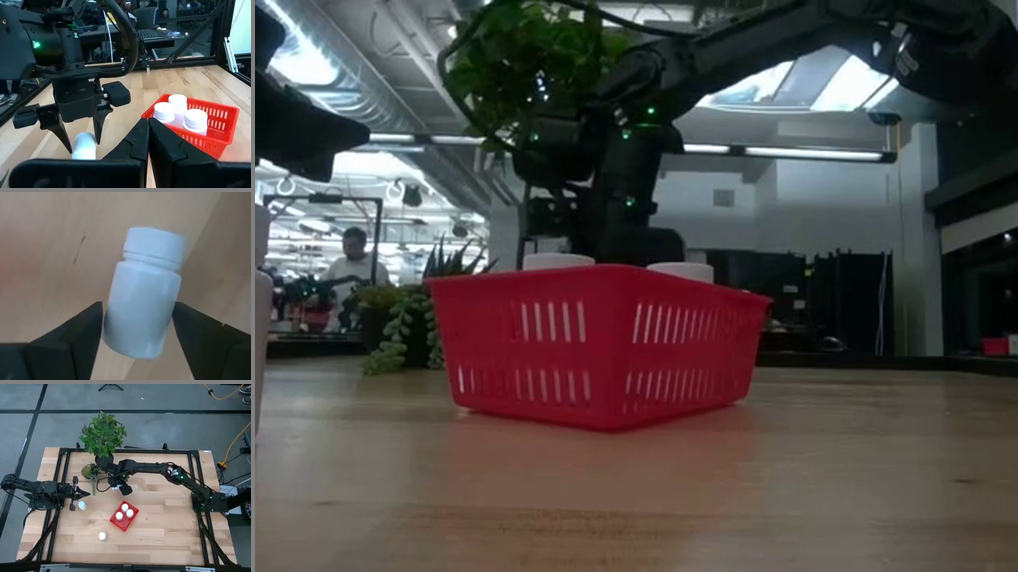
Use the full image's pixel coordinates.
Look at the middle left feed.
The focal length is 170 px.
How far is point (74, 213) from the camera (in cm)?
11.4
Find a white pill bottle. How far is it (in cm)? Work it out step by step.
Position in the image: (144, 291)
Edge pixels: (128, 356), (159, 229)
Span in the image = √((159 - 128)² + (356 - 229)²) = 131 px
True span ≈ 6.8 cm
Depth = focal length × true span / span in the image = 170 × 6.8 / 131 = 8.8 cm
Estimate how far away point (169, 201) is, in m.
0.114
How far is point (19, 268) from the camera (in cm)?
11.9
